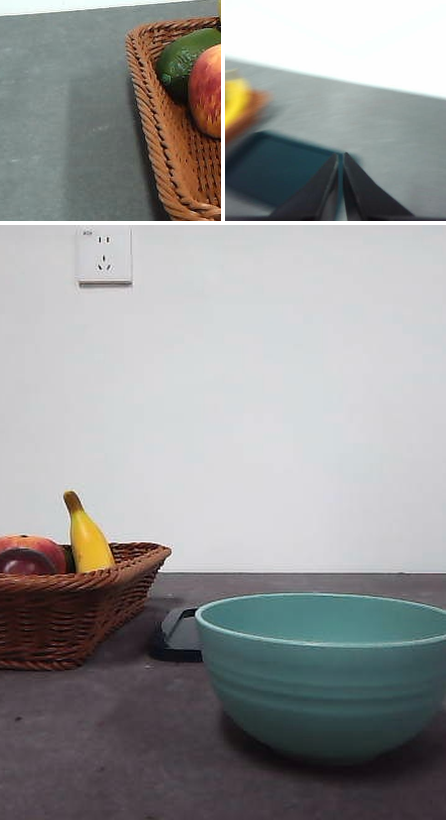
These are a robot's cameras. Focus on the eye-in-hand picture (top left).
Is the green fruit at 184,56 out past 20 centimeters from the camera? Yes
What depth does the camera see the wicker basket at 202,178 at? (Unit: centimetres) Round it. The depth is 32 centimeters.
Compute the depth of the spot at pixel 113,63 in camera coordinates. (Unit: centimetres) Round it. The depth is 53 centimeters.
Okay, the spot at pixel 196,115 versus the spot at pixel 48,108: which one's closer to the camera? The spot at pixel 196,115 is closer to the camera.
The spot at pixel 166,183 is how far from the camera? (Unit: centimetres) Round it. About 23 centimeters.
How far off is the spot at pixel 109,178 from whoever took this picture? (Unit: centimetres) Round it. 34 centimeters from the camera.
